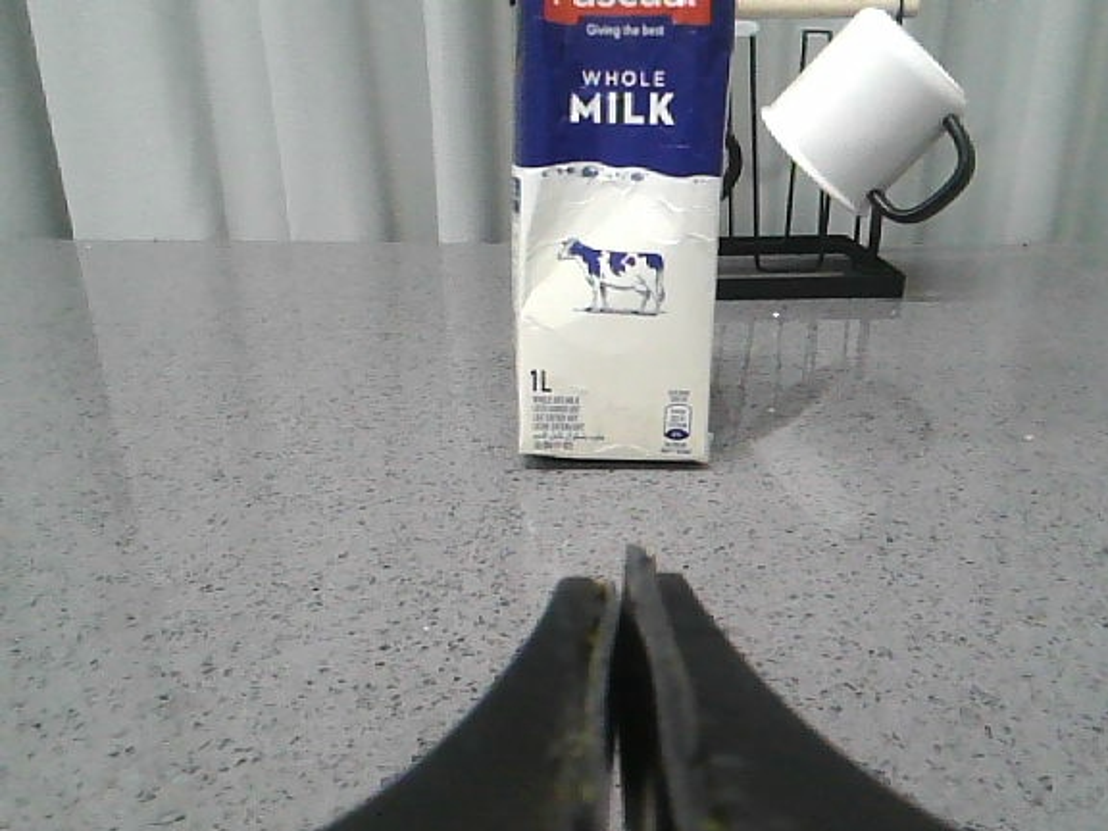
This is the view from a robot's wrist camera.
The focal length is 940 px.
From the lens, the white mug at 860,114 is about 53 centimetres away.
From the image, the width of the white mug at 860,114 is estimated at 11 centimetres.
